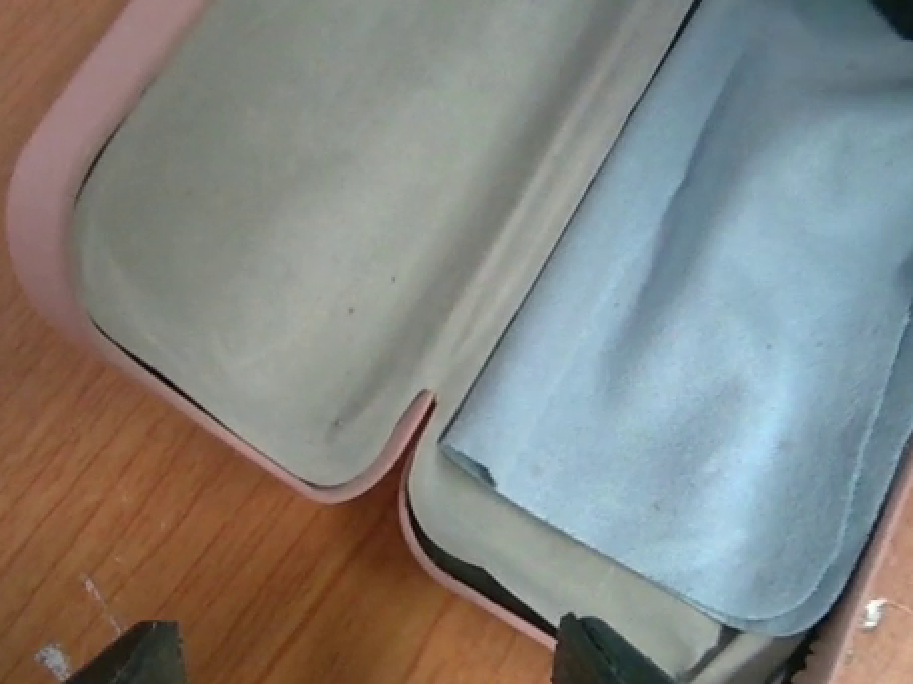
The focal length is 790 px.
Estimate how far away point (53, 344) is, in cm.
14.5
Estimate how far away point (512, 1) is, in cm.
14.6
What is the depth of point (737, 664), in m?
0.126
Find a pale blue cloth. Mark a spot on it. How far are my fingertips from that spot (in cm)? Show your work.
Where the fingertips would meet: pixel (367, 669), depth ~ 9.5 cm
Pale blue cloth: pixel (727, 339), depth ~ 12.8 cm
Ahead = object depth - fingertip depth = 12.8 - 9.5 = 3.3 cm
Right of the fingertips ~ 5.9 cm
Down from the fingertips ~ -4.2 cm
Total distance = sqrt(ahead**2 + right**2 + down**2) = sqrt(3.3**2 + 5.9**2 + (-4.2)**2) = 8.0 cm
